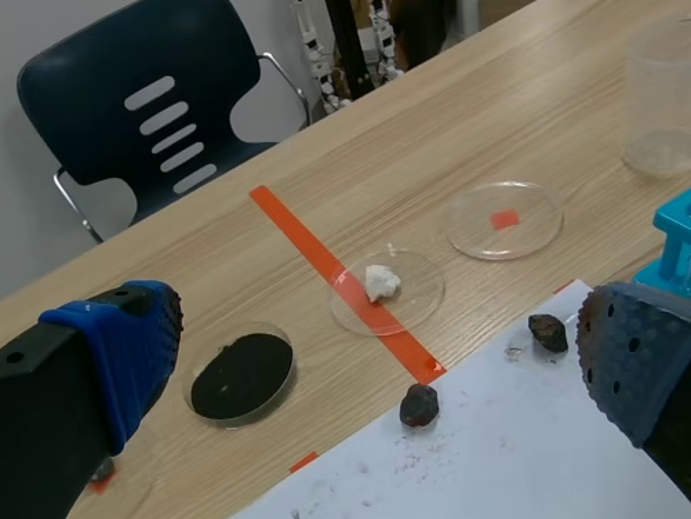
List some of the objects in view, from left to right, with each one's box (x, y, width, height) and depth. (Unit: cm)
1. clear petri dish: [179, 322, 118, 106]; 40.9 cm
2. black powder: [190, 333, 102, 87]; 40.9 cm
3. orange tape strip: [250, 186, 195, 198]; 37.2 cm
4. clear petri dish: [330, 248, 115, 89]; 41.9 cm
5. white chunk: [364, 265, 37, 37]; 41.8 cm
6. dark rock: [400, 384, 39, 43]; 33.1 cm
7. clear petri dish: [445, 181, 118, 80]; 44.4 cm
8. dark rock: [528, 315, 40, 38]; 34.0 cm

